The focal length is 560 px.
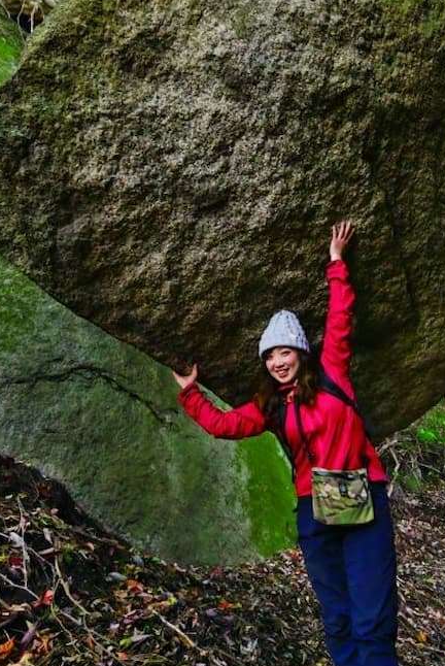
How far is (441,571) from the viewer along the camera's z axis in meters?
6.50

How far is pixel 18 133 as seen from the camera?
3.12 m

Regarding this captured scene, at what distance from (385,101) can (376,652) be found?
2974 mm

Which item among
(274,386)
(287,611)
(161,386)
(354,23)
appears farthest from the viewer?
(161,386)

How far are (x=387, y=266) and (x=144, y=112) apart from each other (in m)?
1.66

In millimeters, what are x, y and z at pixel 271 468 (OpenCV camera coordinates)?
(599, 1591, 6534)

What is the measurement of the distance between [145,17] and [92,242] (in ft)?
4.00

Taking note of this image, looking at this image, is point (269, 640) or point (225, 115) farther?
point (269, 640)

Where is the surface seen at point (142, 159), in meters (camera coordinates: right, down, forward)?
(-0.41, -0.94, 3.08)

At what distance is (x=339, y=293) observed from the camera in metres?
3.22

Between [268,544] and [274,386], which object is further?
[268,544]

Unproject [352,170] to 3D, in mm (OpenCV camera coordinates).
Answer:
(748, -919, 3113)

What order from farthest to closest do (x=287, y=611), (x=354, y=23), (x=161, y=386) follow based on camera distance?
(x=161, y=386) > (x=287, y=611) > (x=354, y=23)

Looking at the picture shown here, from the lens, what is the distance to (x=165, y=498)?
16.0 ft

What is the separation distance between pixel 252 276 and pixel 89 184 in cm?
105

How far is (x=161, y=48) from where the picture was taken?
296 centimetres

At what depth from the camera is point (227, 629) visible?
3750 mm

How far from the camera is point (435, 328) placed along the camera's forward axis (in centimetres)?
364

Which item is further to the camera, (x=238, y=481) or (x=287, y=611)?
(x=238, y=481)

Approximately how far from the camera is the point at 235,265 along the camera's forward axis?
131 inches

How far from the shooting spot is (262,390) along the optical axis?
11.4ft

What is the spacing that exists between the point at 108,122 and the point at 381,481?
8.35 feet

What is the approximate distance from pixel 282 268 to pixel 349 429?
1036mm
